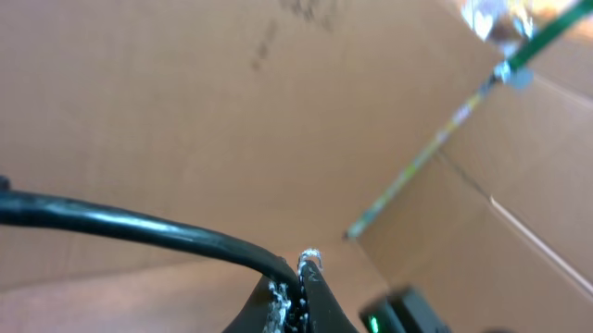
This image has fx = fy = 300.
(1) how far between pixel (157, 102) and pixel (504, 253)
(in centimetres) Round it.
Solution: 89
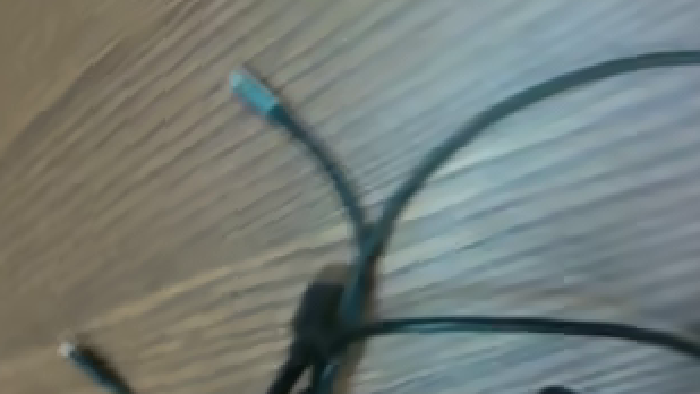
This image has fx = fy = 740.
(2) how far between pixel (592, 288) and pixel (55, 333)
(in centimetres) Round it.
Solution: 26
